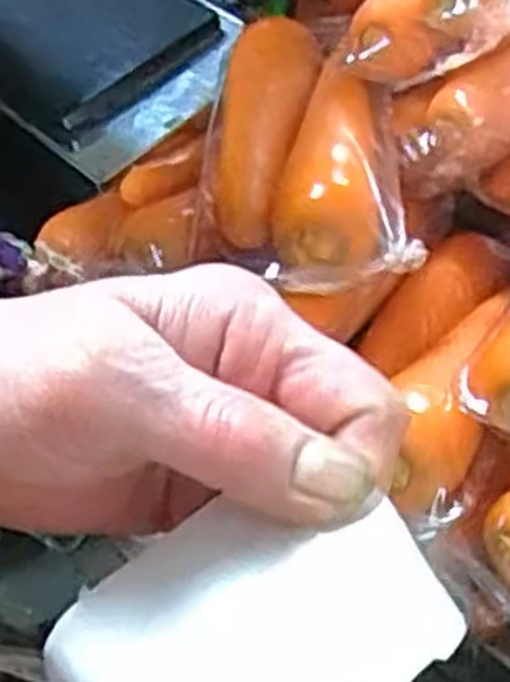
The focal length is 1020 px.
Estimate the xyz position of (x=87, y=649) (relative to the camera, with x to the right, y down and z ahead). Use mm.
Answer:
(-35, 65, 222)

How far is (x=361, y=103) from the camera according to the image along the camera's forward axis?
19.84 inches

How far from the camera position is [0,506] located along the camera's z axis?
0.251 meters

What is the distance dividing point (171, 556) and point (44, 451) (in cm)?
3.5

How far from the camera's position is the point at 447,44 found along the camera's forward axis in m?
0.487

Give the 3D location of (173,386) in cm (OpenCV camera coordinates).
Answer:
(-1.6, 0.9, 20.5)

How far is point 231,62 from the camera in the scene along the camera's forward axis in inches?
21.87

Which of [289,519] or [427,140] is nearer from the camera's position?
[289,519]

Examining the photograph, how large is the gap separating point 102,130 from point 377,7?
0.183 m

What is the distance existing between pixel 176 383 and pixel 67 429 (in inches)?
0.94

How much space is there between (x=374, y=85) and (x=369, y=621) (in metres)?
0.379

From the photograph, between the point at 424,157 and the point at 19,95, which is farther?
the point at 19,95

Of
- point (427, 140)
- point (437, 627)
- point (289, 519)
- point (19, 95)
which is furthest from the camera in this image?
point (19, 95)

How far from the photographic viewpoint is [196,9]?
64.1cm

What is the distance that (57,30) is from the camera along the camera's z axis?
0.641 m

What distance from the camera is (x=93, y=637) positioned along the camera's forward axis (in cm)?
22.2

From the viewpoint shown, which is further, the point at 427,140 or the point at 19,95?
the point at 19,95

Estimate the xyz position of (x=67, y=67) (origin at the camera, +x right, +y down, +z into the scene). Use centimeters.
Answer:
(-11.1, -16.3, 61.8)

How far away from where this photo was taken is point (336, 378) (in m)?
0.220

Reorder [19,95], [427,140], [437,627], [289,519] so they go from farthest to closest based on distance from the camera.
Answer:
[19,95]
[427,140]
[289,519]
[437,627]

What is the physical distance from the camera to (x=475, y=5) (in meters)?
0.460

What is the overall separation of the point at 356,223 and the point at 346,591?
263 millimetres

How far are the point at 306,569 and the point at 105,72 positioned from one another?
1.538 ft
